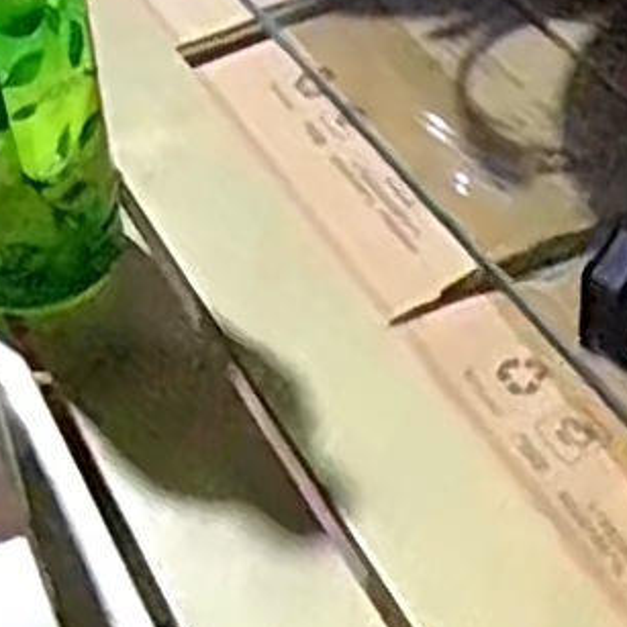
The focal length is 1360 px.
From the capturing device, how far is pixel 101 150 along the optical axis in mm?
463

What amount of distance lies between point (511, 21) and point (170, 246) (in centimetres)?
30.2

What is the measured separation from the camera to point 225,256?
1.679 feet

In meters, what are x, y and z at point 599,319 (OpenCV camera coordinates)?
(0.076, 0.002, 0.363)

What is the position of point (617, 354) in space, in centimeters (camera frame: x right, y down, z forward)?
(8.1, 1.1, 36.4)

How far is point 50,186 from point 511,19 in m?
0.342

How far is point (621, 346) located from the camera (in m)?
0.362

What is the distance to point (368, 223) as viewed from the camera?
610mm

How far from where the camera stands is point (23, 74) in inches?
16.41

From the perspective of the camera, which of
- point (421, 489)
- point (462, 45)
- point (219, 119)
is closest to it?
point (421, 489)

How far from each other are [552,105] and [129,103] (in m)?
0.227

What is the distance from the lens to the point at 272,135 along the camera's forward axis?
0.640 metres

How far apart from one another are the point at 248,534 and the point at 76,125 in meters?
0.145

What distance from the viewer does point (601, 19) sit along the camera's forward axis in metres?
0.701

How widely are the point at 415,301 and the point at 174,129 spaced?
128mm

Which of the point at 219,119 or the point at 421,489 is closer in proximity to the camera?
the point at 421,489

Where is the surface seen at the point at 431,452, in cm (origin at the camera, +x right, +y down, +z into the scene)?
(4.2, 5.0, 48.8)

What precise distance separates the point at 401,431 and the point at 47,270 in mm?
137

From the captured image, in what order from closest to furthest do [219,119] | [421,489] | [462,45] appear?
[421,489] < [219,119] < [462,45]

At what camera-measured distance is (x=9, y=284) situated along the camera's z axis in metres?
0.467

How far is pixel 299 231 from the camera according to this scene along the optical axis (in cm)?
57.2

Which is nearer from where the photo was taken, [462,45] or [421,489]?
[421,489]
